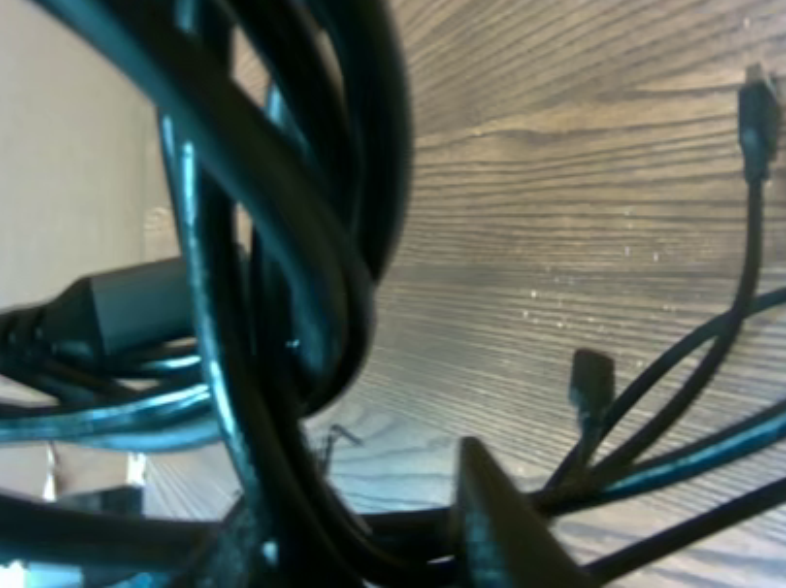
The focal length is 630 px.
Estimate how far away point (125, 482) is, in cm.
86.3
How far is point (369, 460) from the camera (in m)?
0.403
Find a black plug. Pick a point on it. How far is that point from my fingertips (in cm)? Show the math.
Where the fingertips would meet: at (397, 466), depth: about 9.5 cm
Black plug: at (759, 113), depth: about 20.8 cm
Ahead = object depth - fingertip depth = 20.8 - 9.5 = 11.3 cm
Right of the fingertips: about 12.0 cm
Down from the fingertips: about -7.5 cm
Total distance = sqrt(ahead^2 + right^2 + down^2) = sqrt(11.3^2 + 12.0^2 + (-7.5)^2) = 18.1 cm
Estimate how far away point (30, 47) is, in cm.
80.6
